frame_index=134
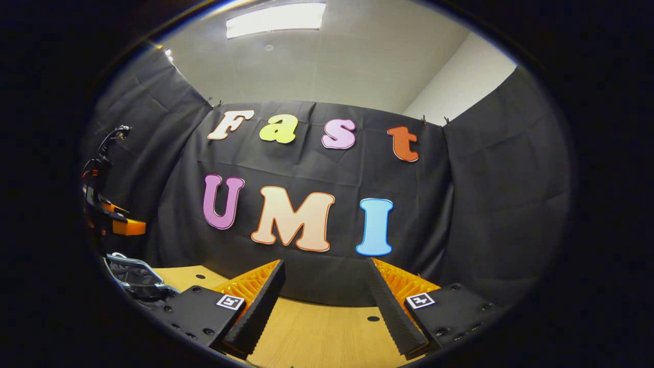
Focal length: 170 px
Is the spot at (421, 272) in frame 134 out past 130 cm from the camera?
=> No.
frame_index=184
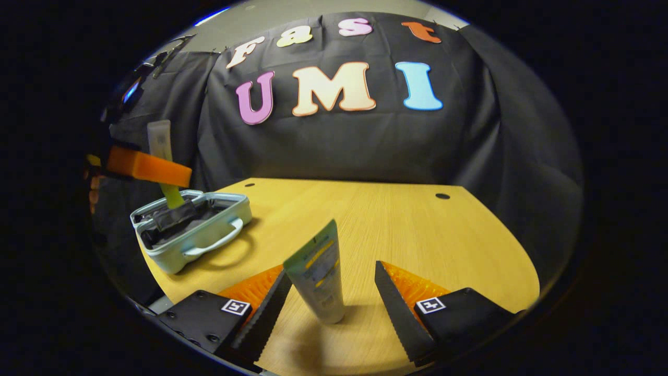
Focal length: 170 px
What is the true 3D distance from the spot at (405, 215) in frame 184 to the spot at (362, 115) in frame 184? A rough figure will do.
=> About 49 cm.
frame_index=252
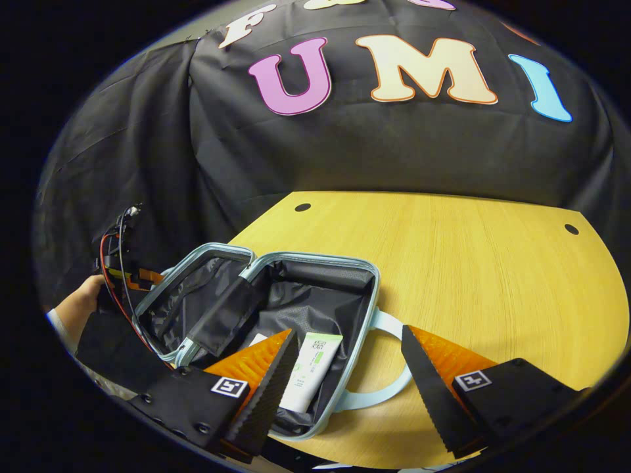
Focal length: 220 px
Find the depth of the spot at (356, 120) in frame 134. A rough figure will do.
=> About 95 cm.
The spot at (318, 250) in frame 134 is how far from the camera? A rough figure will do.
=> About 66 cm.
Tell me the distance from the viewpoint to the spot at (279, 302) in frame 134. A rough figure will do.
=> About 56 cm.
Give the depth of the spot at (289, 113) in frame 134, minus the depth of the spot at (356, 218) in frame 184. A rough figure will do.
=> 51 cm.
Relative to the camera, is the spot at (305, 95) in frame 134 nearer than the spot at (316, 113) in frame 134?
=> No.
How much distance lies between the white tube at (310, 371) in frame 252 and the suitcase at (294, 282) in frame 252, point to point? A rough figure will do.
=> About 20 cm.
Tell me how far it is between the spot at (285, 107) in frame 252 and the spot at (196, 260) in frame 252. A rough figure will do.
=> About 57 cm.
